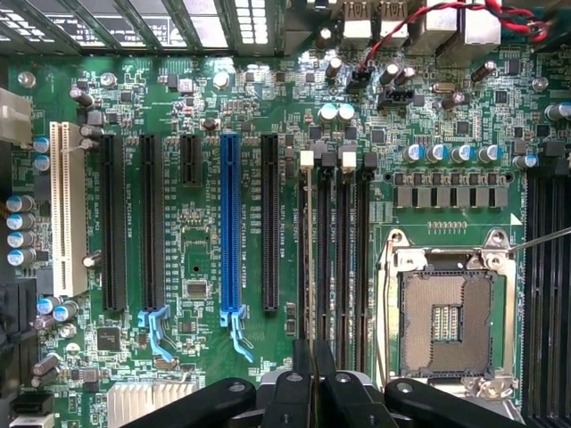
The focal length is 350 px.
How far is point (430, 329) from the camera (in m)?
0.191
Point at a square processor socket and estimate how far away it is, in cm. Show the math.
Location: (447, 305)
Endpoints: (447, 271), (447, 376)
Size in the image = 376 - 271 = 105 px
Actual size ≈ 5.8 cm
Distance = focal length * actual size / size in the image = 350 * 5.8 / 105 = 19.3 cm
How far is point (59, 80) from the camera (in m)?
0.183
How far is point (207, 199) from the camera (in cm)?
18.8
